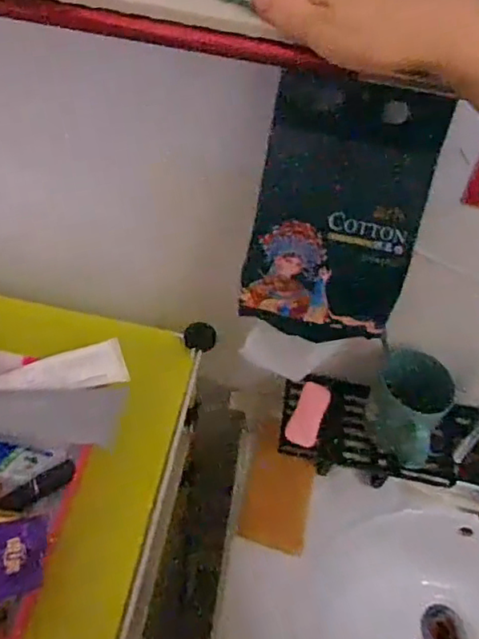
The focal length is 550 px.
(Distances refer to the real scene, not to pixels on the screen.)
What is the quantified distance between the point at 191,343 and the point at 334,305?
200 millimetres

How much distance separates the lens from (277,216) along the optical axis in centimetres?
46.7

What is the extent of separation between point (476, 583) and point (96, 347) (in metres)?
0.557

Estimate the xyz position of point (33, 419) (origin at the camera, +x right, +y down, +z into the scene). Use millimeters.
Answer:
(-197, 87, 552)

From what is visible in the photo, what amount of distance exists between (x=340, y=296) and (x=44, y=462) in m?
0.313

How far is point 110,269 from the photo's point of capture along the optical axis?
0.709 m

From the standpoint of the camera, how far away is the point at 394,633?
0.750 meters

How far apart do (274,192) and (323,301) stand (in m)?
0.110

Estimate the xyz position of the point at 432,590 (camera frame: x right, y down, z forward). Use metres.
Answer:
(0.235, 0.316, 0.773)

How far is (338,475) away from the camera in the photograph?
77.0 centimetres

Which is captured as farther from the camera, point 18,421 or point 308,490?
point 308,490

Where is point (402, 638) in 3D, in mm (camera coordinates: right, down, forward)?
(189, 357, 751)

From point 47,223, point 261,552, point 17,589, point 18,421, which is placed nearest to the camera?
point 17,589

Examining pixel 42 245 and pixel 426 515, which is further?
pixel 426 515

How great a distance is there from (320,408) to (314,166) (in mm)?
361

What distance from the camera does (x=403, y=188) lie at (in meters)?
0.439

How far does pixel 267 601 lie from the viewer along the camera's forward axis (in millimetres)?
722

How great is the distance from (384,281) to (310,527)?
1.258ft

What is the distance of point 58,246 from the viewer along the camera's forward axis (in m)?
0.688

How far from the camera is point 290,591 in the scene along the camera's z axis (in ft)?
2.391

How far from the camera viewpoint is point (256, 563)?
28.99 inches

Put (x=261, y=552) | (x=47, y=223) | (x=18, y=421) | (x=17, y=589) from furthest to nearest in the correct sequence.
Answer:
(x=261, y=552) → (x=47, y=223) → (x=18, y=421) → (x=17, y=589)

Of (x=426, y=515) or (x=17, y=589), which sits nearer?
(x=17, y=589)
